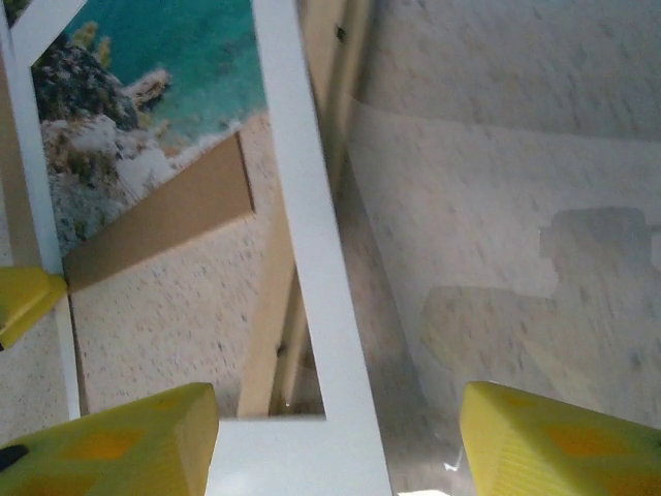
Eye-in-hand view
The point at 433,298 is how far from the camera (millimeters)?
166 millimeters
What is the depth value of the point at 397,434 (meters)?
0.175 meters
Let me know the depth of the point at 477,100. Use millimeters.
154 millimeters
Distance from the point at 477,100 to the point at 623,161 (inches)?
2.1 inches
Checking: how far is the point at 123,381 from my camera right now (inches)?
11.3 inches
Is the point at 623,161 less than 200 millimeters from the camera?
yes
